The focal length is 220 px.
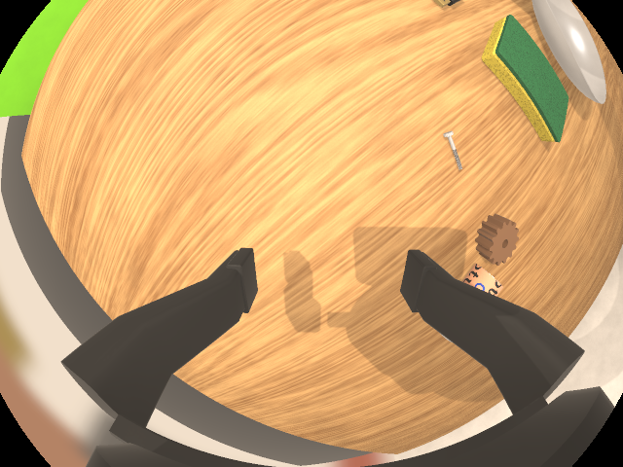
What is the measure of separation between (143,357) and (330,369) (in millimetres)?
192

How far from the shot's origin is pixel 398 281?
152 millimetres

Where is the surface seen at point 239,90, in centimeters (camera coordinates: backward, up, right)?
(-10.9, 8.8, -4.4)

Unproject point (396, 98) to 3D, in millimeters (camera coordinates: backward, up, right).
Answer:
(-110, 84, 53)

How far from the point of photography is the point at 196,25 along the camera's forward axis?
0.088 m

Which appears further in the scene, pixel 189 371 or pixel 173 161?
pixel 189 371

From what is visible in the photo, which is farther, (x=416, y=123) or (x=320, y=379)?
(x=320, y=379)

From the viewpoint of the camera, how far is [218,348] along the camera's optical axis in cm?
18.1

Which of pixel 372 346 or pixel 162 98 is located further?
pixel 372 346

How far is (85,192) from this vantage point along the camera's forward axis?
0.418ft

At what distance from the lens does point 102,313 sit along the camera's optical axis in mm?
1383

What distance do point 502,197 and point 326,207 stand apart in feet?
0.485

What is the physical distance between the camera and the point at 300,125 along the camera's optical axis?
11.7 cm

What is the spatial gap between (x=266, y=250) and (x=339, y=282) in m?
0.056

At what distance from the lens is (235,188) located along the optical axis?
5.12 inches

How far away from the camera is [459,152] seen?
119 mm

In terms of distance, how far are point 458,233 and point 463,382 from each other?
27.1 centimetres
